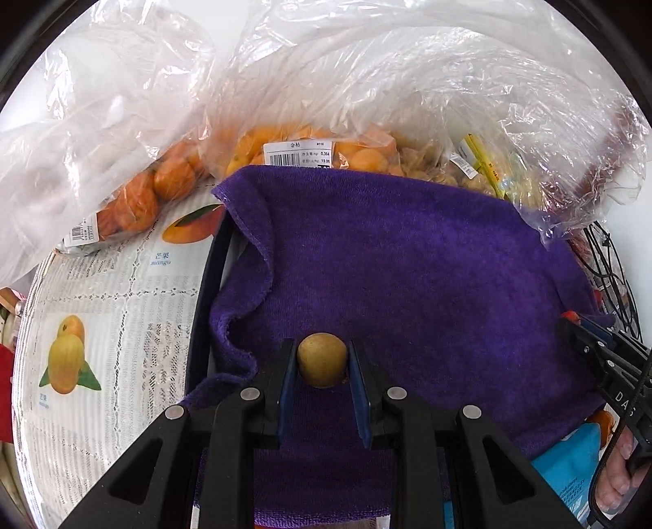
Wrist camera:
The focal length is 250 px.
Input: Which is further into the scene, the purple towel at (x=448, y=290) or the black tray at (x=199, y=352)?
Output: the purple towel
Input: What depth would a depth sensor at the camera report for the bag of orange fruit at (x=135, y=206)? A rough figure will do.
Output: 0.15 m
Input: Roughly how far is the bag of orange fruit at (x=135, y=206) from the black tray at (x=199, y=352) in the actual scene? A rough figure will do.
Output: 0.14 m
